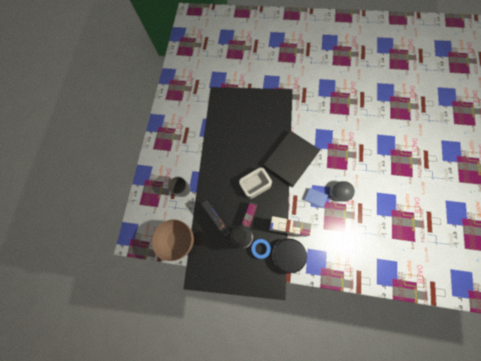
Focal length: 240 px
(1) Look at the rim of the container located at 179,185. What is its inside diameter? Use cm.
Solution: 5
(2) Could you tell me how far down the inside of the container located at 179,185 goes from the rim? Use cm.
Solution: 4
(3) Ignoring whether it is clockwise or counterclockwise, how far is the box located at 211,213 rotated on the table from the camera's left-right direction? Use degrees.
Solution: 53
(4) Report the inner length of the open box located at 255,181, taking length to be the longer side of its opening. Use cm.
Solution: 7
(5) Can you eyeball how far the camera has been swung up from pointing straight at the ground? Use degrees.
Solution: 16
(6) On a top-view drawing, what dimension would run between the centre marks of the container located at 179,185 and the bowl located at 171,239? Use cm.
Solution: 14
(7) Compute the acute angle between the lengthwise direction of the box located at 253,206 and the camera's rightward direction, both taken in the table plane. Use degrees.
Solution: 69
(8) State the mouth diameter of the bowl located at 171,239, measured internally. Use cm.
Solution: 10
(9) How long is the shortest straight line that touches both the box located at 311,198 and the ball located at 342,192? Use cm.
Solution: 1
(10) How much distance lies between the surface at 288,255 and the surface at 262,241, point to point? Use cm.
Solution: 7
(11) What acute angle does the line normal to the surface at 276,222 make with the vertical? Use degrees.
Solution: 0
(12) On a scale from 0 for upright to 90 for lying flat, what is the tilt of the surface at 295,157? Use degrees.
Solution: 90
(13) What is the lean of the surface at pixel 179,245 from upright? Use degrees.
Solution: 90
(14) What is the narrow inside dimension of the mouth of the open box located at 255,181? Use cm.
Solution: 4
